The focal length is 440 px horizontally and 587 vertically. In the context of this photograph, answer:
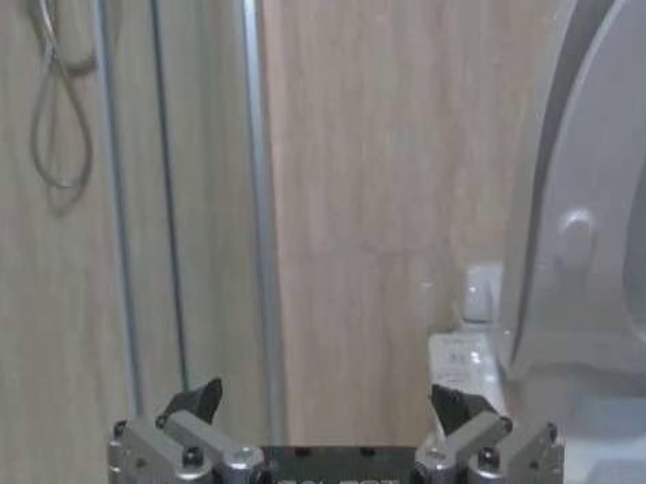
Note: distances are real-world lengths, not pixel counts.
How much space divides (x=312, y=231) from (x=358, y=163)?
14.4cm

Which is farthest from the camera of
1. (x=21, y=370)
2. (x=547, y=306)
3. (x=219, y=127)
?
(x=21, y=370)

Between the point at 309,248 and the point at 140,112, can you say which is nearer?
the point at 140,112

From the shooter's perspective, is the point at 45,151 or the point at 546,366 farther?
the point at 45,151

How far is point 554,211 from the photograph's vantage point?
483mm

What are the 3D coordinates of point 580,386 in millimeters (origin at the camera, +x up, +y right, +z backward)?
(-138, 325, -561)

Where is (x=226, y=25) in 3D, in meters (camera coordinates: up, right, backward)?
(0.328, -0.197, -0.888)

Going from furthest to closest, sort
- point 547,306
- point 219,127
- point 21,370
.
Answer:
1. point 21,370
2. point 219,127
3. point 547,306

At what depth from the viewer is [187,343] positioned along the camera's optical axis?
2.035 feet

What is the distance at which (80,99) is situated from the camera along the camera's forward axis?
989mm

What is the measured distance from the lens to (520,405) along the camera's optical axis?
570mm

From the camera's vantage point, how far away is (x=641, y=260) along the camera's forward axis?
56.1 centimetres

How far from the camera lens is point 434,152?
0.884 m

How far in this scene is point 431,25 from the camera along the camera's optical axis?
0.864m

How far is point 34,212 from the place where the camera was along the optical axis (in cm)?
104.5

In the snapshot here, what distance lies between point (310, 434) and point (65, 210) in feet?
2.293

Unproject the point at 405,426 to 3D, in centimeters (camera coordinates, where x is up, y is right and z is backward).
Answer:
(-29.0, 17.2, -92.2)

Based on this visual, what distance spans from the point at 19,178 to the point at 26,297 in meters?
0.221

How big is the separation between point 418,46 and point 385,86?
0.083 meters

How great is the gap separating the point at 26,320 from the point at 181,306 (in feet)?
2.373

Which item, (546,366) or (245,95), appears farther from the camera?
(245,95)

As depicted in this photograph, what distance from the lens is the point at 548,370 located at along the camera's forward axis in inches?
22.10

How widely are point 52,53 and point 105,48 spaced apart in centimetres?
60.3
